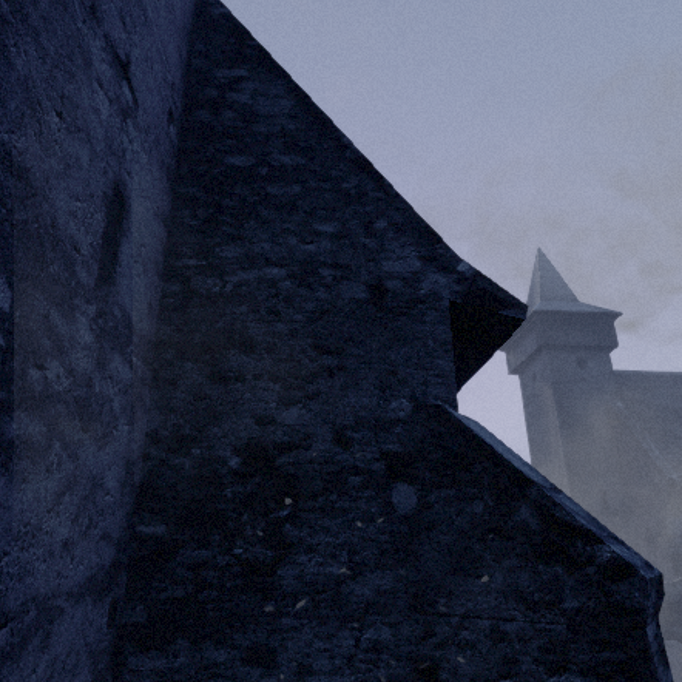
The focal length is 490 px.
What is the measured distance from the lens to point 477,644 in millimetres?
3015

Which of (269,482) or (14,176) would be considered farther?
(269,482)

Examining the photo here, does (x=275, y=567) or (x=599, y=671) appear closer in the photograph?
(x=599, y=671)

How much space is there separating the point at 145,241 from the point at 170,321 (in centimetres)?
67

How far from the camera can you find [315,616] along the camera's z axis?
10.8 feet

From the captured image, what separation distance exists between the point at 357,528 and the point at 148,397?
186 centimetres

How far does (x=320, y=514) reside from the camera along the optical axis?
3560 millimetres

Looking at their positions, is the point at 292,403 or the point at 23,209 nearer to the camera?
the point at 23,209

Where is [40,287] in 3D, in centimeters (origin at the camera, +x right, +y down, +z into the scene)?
(-138, -24, 240)

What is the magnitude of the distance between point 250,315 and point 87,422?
1.66 meters

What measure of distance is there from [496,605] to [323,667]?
1208 millimetres

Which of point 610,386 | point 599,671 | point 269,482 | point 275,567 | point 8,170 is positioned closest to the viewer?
point 8,170

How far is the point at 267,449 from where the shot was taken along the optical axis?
3.74m

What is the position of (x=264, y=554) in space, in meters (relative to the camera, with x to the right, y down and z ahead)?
(-0.53, 1.51, 3.44)

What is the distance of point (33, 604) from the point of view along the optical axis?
2264 mm

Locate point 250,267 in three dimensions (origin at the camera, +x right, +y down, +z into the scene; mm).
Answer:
(-770, -628, 4390)

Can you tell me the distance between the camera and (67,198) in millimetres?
2666

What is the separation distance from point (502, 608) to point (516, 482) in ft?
2.57

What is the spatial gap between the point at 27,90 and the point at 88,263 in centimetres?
88

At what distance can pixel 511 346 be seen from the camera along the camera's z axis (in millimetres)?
25062

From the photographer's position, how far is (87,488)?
2811 mm

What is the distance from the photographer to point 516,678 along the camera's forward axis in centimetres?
282

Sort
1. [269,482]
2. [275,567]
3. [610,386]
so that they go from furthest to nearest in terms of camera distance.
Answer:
[610,386] → [269,482] → [275,567]
